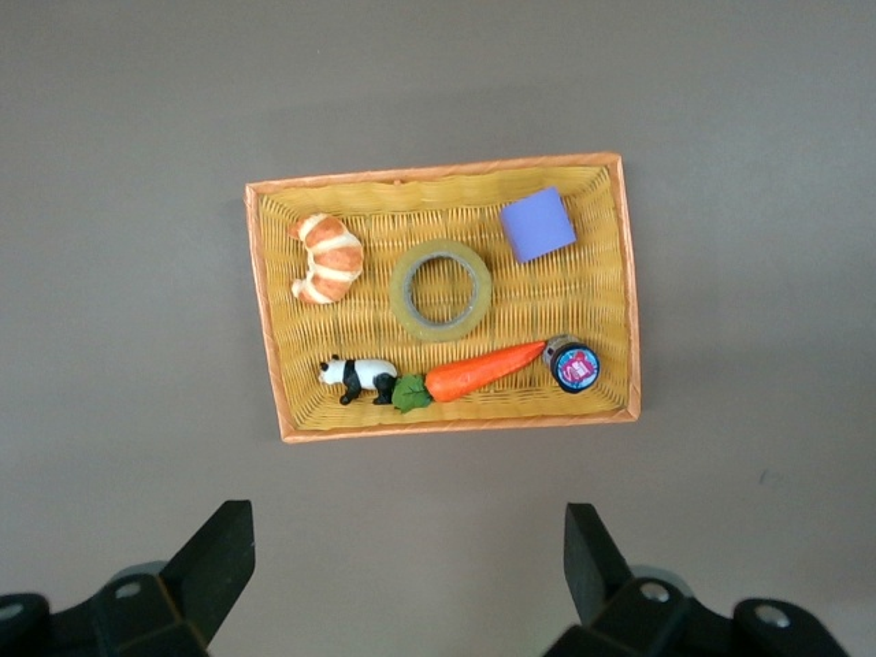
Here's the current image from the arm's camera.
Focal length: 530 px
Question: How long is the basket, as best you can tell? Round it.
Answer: roughly 0.40 metres

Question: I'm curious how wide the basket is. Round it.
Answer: roughly 0.28 metres

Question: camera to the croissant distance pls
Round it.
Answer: roughly 0.57 metres

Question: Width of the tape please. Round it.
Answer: roughly 0.11 metres

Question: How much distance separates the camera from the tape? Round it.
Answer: roughly 0.58 metres

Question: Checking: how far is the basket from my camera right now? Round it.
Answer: roughly 0.61 metres

